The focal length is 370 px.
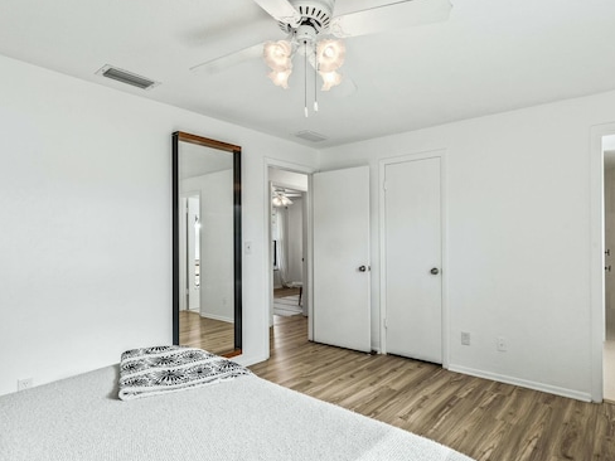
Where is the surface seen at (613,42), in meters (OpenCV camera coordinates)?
(1.74, -1.07, 2.03)

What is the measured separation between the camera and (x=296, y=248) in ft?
31.3

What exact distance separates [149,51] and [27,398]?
6.17 ft

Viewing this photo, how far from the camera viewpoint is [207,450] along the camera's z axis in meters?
1.04

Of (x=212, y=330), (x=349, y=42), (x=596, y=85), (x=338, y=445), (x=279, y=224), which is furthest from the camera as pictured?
(x=279, y=224)

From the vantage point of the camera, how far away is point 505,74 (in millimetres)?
2466

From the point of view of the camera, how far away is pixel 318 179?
14.8 feet

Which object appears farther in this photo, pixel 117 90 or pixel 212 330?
pixel 212 330

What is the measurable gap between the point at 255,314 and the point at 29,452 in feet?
8.98

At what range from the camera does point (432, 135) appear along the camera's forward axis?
365 cm

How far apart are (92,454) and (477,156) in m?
3.46

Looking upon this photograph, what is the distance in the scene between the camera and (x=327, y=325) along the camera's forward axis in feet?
14.4

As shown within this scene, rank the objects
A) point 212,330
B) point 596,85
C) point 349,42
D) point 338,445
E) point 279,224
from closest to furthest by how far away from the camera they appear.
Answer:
1. point 338,445
2. point 349,42
3. point 596,85
4. point 212,330
5. point 279,224

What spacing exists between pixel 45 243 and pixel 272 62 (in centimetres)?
191

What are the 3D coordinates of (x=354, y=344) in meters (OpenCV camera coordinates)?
(0.54, 1.29, 4.12)

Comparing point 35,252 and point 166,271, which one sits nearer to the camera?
point 35,252

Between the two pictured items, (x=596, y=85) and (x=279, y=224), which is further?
(x=279, y=224)

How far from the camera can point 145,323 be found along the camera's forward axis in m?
2.88

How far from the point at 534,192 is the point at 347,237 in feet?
6.34

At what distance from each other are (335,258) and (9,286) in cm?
298

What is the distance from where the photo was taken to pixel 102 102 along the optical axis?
272 centimetres

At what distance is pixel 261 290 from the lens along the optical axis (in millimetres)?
3846

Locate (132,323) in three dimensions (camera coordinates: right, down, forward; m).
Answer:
(-1.31, 0.70, 2.81)
